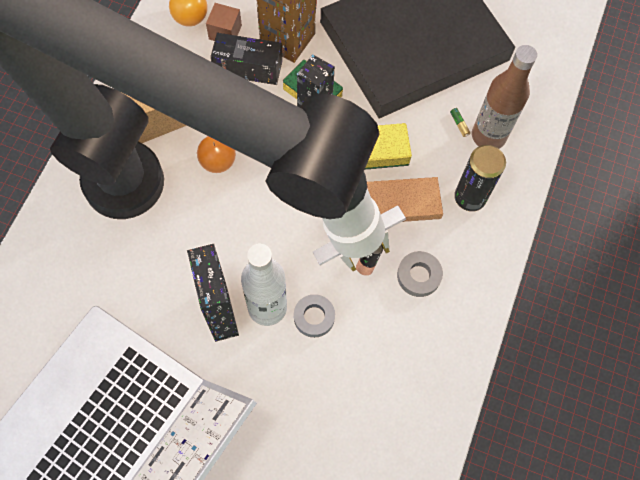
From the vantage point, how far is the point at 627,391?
185.8 cm

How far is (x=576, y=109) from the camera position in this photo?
2132mm

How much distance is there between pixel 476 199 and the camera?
1197 millimetres

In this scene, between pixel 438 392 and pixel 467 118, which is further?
pixel 467 118

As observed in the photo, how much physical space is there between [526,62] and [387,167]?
11.41 inches

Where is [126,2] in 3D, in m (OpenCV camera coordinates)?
(-0.553, -0.678, 2.228)

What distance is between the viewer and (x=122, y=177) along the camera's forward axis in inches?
45.57

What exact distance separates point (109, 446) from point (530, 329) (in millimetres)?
1150

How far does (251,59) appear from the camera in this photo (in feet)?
4.19

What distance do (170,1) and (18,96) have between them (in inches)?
38.19

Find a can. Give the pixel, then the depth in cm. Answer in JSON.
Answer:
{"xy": [479, 177], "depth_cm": 113.2}

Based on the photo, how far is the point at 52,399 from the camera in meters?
1.11

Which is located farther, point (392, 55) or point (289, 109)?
point (392, 55)

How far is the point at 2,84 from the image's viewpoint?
2.12 m

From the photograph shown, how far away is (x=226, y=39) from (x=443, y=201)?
17.53 inches

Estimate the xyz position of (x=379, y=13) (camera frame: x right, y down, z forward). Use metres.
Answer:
(0.101, -0.386, 1.329)

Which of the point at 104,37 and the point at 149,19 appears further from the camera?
the point at 149,19

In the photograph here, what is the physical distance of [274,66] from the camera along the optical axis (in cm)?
127.2
